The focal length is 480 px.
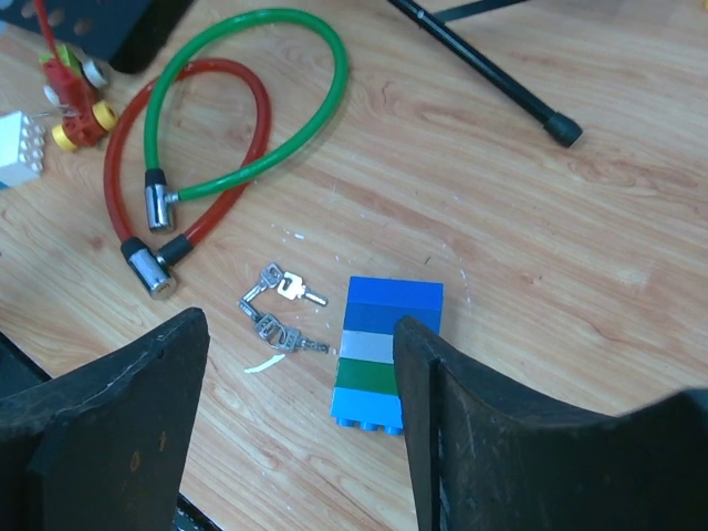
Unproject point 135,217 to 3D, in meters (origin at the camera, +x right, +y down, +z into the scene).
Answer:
(-0.204, -0.045, 0.427)

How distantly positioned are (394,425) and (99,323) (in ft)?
0.887

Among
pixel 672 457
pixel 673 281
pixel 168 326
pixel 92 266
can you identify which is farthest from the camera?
pixel 92 266

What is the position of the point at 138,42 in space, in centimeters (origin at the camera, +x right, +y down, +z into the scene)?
(-22.3, -23.1, 47.1)

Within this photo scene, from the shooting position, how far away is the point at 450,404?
0.083 meters

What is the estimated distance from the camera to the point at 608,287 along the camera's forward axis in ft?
1.103

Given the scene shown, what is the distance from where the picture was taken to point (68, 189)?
45.5cm

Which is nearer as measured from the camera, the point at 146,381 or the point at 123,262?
the point at 146,381

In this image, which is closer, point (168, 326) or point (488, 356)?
point (168, 326)

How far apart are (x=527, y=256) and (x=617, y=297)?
63 mm

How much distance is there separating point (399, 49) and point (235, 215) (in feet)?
0.705

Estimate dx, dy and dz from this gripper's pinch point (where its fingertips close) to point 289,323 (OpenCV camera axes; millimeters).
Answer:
(-33, 28, 218)

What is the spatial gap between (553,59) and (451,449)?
411mm

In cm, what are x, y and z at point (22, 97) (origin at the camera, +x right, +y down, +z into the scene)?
(-38.4, -19.4, 51.6)

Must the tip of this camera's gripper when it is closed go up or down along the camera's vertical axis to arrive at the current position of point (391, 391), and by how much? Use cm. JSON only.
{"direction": "down", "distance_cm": 6.3}

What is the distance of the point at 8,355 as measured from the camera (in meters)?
0.400

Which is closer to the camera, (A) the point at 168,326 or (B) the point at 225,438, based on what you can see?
(A) the point at 168,326

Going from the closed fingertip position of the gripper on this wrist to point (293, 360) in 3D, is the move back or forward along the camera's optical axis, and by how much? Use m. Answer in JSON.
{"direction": "forward", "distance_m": 0.208}

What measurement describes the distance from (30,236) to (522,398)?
0.506m

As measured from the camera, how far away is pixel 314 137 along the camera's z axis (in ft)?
1.384

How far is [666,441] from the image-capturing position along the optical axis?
1.45 inches

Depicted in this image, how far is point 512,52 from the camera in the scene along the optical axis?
1.364ft

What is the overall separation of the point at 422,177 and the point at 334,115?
0.101 meters

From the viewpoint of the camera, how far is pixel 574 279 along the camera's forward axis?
34.2cm

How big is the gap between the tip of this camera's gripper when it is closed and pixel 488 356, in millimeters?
220

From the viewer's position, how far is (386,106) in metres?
0.420

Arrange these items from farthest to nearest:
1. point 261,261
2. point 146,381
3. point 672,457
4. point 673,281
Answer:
1. point 261,261
2. point 673,281
3. point 146,381
4. point 672,457
